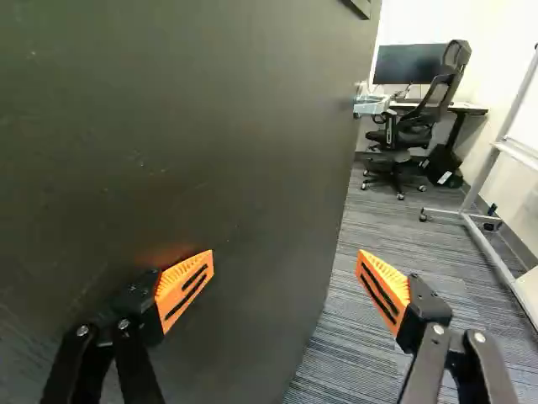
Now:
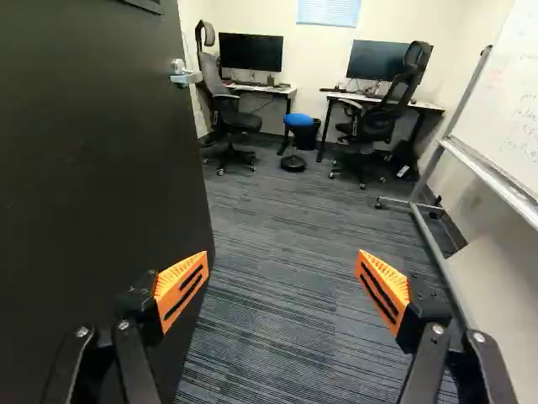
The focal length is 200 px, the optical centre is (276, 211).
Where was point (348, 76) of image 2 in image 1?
[375, 82]
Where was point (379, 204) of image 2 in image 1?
[424, 217]
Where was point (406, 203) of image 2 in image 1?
[456, 214]
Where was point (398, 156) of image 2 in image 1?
[434, 161]
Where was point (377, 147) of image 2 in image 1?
[412, 154]
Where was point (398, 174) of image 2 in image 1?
[440, 181]
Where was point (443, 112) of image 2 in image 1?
[486, 111]
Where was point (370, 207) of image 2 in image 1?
[413, 220]
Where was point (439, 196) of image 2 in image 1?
[493, 204]
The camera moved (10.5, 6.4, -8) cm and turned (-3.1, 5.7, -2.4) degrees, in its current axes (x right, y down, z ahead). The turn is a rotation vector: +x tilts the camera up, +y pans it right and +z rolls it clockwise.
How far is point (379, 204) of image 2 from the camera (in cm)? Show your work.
In image 1: (424, 217)
Lens distortion: small
With the camera's turn undone = (424, 217) rotated by (3.1, -5.7, 2.4) degrees = (395, 212)
Parallax in x = 395 - 379 = 16 px
Pixels from centre = 395 - 276 = 119 px
Depth = (focal length × move right - pixels from centre × move ahead) / parallax = (200 × 10.5 - 119 × (-8)) / 16 = (2100 - (-952)) / 16 = 3052 / 16 = 190.8 cm
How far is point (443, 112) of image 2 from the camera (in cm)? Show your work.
In image 1: (486, 111)
Lens distortion: too large to triangulate
Depth by eye ≈ 209.2 cm
